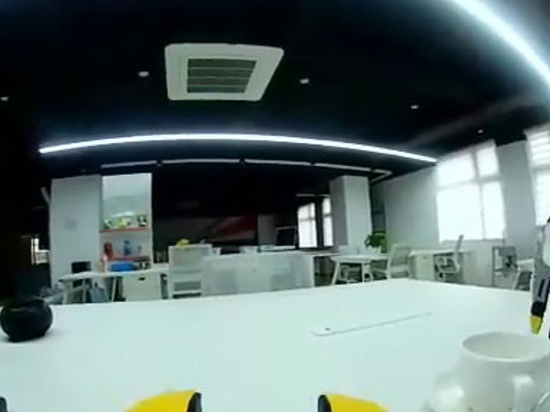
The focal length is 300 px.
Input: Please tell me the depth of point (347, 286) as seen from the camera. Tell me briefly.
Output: The distance from the camera to point (347, 286) is 117 cm.
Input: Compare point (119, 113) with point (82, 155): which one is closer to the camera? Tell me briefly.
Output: Between point (119, 113) and point (82, 155), the lens is nearest to point (119, 113).
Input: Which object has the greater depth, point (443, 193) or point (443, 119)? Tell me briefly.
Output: Between point (443, 193) and point (443, 119), the greater distance from the camera belongs to point (443, 193).
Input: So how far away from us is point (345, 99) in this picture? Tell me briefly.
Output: The distance between the lens and point (345, 99) is 333 cm.
